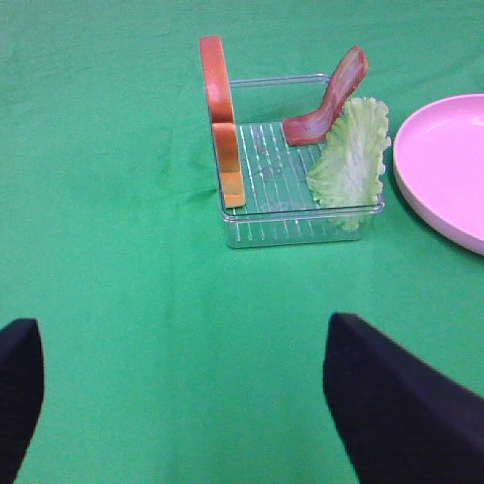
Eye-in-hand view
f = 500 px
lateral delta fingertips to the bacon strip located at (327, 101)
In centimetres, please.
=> right 15.6
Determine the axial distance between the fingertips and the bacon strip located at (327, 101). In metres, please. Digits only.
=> 0.420
